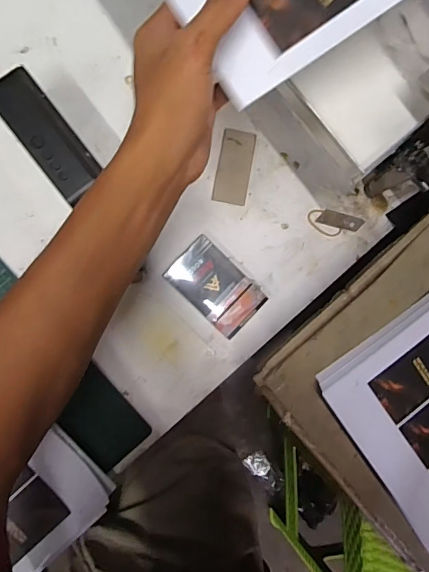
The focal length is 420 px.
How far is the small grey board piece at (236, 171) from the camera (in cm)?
45.2
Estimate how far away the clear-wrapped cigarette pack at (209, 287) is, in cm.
44.2
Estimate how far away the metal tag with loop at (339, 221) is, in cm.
46.6
